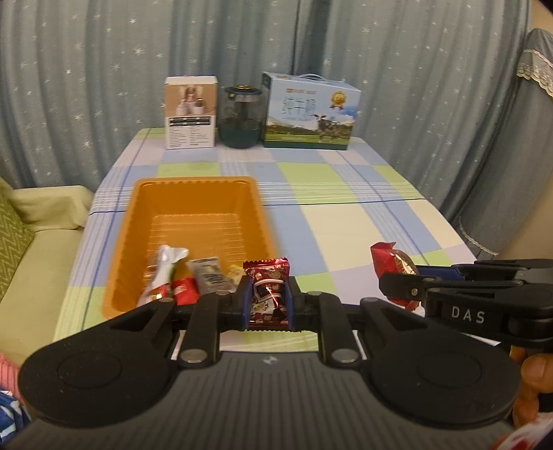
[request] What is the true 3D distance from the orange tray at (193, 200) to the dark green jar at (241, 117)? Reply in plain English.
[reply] Straight-line distance, the orange tray at (193, 200) to the dark green jar at (241, 117): 0.312 meters.
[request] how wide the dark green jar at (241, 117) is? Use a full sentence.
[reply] Edge to edge, the dark green jar at (241, 117) spans 0.101 meters.
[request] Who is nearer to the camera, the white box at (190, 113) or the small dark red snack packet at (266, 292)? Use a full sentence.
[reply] In this photo, of the white box at (190, 113) and the small dark red snack packet at (266, 292), the one closer to the camera is the small dark red snack packet.
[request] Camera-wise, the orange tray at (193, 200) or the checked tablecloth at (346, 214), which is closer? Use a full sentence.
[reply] Depth-wise, of the orange tray at (193, 200) and the checked tablecloth at (346, 214), the nearer is the orange tray.
